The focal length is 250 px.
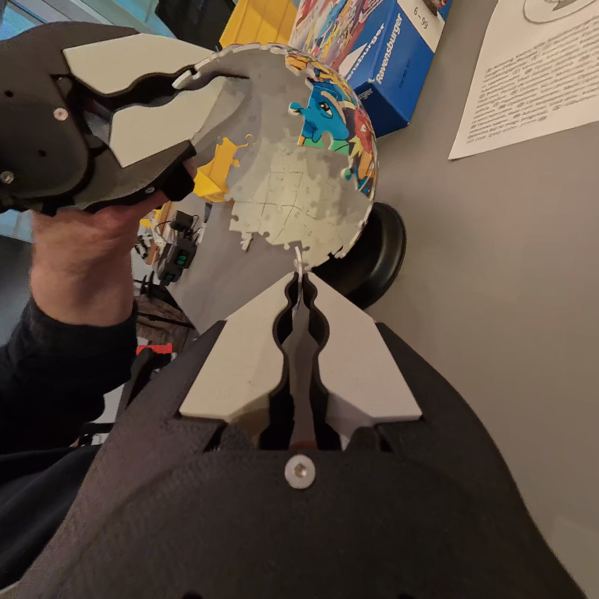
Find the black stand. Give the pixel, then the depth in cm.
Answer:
(379, 256), 17.0 cm

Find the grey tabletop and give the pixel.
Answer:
[486, 291]

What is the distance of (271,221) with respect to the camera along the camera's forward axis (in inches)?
8.84

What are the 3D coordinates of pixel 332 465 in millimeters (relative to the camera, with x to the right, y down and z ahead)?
(7, 33, 51)

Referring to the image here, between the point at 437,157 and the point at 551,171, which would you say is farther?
the point at 437,157

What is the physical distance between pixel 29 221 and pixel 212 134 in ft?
17.778

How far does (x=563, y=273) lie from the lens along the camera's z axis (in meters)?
0.105

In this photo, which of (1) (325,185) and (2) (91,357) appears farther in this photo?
(2) (91,357)

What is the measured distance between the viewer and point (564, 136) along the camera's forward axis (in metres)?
0.116

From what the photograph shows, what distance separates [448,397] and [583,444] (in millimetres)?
69

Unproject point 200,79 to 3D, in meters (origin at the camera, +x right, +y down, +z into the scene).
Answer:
(-0.057, -0.126, 0.144)

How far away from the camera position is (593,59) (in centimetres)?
11.4

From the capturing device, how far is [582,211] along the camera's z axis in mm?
105

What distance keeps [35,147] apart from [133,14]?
594.9 centimetres

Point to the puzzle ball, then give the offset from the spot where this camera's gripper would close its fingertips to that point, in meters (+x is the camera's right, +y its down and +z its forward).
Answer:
[301,181], offset (0.001, -0.084, 0.059)

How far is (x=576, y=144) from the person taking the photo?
11.2 centimetres

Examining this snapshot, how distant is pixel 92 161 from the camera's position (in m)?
0.138

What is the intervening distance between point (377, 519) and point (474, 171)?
0.572ft

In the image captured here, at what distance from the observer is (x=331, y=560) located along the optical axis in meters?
0.039

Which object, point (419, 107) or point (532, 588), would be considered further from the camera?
point (419, 107)
